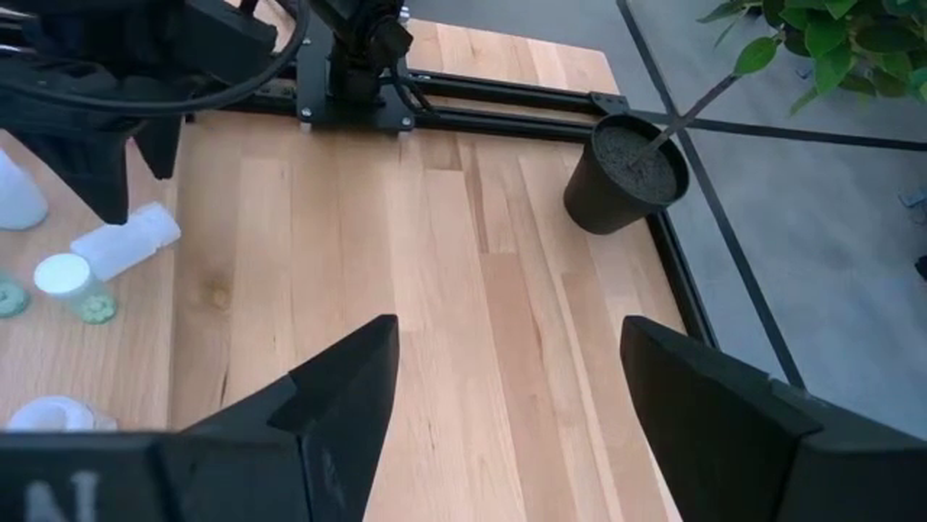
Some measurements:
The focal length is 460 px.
### Suppose two copies of the plant pot seen at (610, 202) slid sideways at the same speed in opposite directions. Which way, right or left, is the one that exits the photo first going?
Right.

### If arms enter from the left and right edges of the photo and the nearer arm always does the grasp, should the right arm take the bottle seen at (65, 280)?
No.

